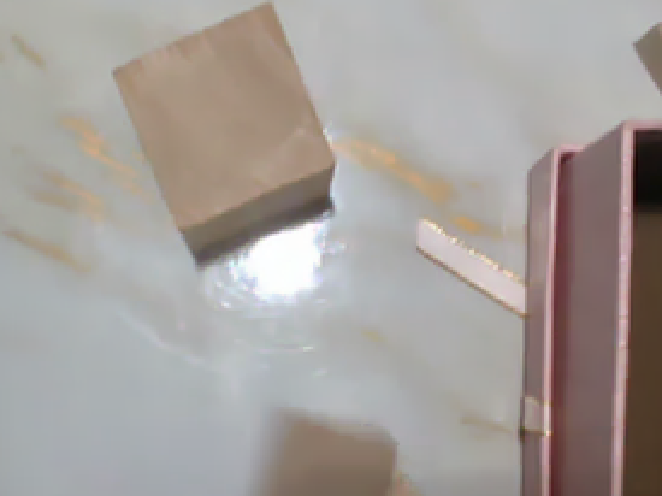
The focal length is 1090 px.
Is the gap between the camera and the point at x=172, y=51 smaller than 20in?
yes

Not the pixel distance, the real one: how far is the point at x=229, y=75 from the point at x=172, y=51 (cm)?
1.7cm

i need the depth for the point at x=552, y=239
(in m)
0.316m

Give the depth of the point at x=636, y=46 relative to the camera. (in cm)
35.3cm

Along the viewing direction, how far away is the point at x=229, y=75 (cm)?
30.0cm

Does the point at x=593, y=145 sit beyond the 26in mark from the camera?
no

